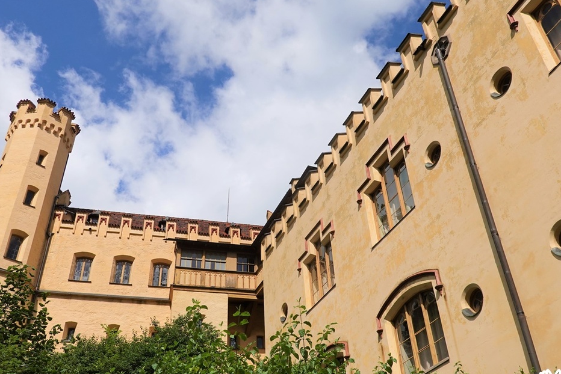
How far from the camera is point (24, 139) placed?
3180 centimetres

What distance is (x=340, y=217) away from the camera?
54.7 feet

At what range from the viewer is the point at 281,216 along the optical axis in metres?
22.1

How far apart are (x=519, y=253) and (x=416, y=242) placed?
3.14 meters

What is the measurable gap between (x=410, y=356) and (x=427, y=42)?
7.48 meters

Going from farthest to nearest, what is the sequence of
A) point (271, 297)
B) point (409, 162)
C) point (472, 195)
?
point (271, 297), point (409, 162), point (472, 195)

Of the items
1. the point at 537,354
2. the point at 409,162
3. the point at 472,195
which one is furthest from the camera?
the point at 409,162

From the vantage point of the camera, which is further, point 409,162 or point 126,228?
point 126,228

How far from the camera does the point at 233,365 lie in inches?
307

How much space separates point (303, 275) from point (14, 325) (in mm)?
8664

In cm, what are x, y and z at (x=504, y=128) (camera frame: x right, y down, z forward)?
(420, -109, 1061)

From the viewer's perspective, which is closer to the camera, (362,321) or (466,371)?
(466,371)

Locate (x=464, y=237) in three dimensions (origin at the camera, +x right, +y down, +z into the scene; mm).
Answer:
(3642, 998, 11145)

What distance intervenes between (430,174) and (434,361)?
13.3ft

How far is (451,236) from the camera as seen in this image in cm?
1153

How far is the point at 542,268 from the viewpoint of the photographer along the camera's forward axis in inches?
361

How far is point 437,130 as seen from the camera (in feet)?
41.9

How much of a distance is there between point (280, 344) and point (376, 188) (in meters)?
7.66

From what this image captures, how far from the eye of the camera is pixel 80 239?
31017 mm

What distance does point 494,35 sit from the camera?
11.5m

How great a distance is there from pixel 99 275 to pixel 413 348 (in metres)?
21.6

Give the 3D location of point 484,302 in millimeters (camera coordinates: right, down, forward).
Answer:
(3747, 2115, 10298)
